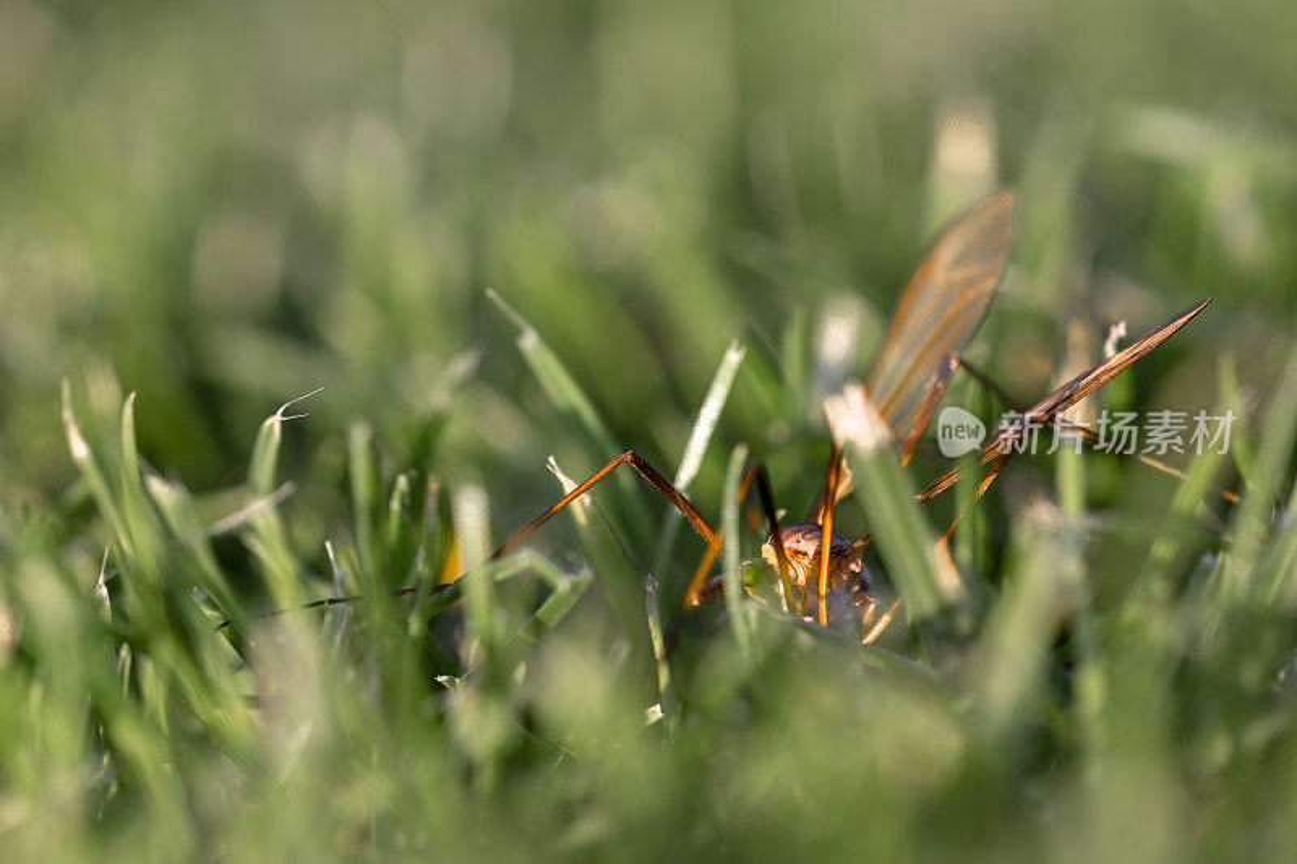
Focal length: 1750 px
### From where this photo was taken, how far away is pixel (843, 676)?
A. 6.5 cm B. 3.4 cm
A.

### how far away is the crane fly from the camera in this shot
A. 11.5 cm B. 17.4 cm C. 5.0 cm D. 7.5 cm
D.

### Which of these is closer to the viewer: pixel (399, 605) or pixel (693, 349)?
A. pixel (693, 349) B. pixel (399, 605)
B.

### the camera and the sunlit grass blade @ (699, 444) more than 10 cm apart?
A. No B. Yes
A.

### Along the viewing direction, how far away is pixel (54, 459)?
A. 32.7 cm B. 62.7 cm C. 17.0 cm D. 8.8 cm
D.

### Determine the distance from the crane fly @ (903, 419) to the sunlit grass blade @ (699, 444).
0.9 cm.

